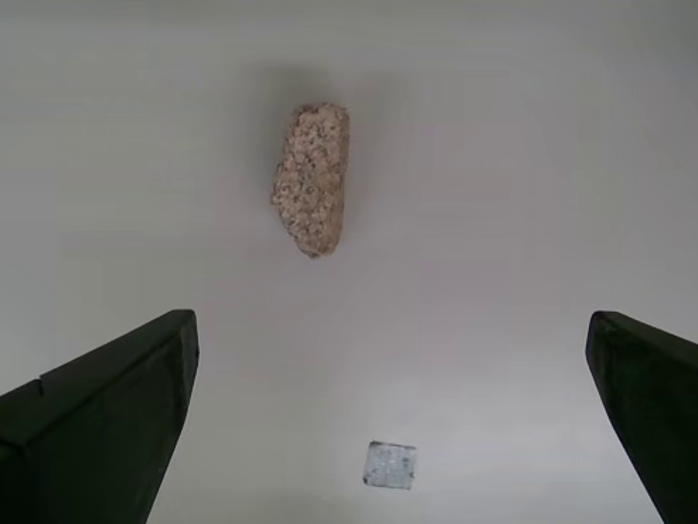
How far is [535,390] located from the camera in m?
0.281

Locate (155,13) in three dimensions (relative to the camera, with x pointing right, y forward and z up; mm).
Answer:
(-88, 247, 113)

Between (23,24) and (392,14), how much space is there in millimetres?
169

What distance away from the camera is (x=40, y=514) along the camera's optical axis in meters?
0.062

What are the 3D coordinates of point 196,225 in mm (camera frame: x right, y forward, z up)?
(-73, 265, 17)

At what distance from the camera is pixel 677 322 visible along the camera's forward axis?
276 mm

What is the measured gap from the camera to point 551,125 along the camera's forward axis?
10.17 inches

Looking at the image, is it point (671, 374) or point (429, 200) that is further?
point (429, 200)

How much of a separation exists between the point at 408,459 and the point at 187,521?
12.0 centimetres

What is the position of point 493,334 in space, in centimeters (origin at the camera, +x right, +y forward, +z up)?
(7.1, 27.6, -3.6)

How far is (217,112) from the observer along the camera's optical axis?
0.256m

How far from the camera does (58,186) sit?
261 mm

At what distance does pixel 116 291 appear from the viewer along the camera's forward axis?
0.271 m

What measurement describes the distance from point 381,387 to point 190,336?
19.0cm

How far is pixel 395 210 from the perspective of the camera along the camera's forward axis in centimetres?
26.4

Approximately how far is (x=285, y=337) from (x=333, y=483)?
81mm

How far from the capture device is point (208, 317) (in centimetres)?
27.3

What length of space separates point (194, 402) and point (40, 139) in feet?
0.483

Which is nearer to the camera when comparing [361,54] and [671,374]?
[671,374]

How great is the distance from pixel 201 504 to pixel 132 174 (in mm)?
172

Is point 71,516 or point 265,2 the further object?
point 265,2
